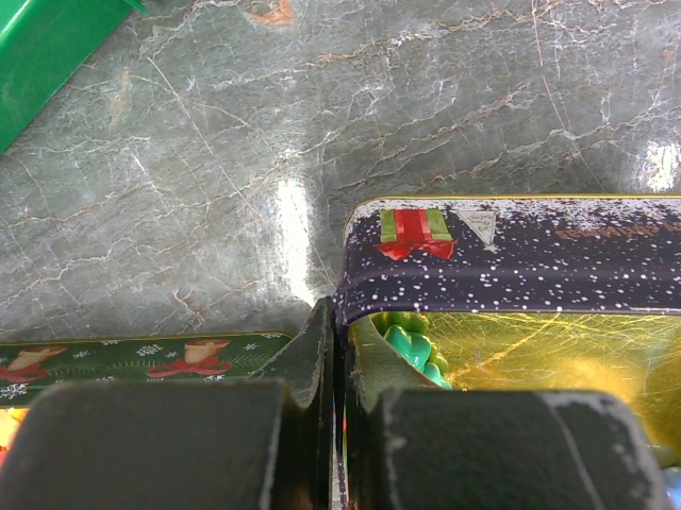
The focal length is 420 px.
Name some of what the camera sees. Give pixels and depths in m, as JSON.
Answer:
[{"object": "green candy", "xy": [414, 346], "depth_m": 0.169}]

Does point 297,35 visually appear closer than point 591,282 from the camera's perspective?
No

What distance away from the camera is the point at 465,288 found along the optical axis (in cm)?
9.4

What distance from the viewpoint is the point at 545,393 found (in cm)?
3.4

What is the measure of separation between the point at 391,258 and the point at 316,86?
0.347 feet

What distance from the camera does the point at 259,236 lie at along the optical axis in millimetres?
196

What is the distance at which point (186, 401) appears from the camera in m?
0.033

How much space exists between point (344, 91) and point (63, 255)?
15.4cm

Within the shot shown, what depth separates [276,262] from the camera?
7.83 inches

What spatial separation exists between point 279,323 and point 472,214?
0.379 feet

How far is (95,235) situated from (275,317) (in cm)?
9.4

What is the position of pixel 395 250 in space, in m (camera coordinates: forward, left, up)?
(0.111, -0.013, 0.002)

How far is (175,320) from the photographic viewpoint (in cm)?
20.7

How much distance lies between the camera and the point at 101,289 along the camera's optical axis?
0.667ft

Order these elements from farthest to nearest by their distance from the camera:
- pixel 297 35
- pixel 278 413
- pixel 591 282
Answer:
1. pixel 297 35
2. pixel 591 282
3. pixel 278 413

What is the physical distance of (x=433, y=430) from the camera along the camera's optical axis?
0.103 ft

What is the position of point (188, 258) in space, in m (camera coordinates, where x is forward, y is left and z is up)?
(0.199, 0.075, -0.001)

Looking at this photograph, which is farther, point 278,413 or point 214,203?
point 214,203
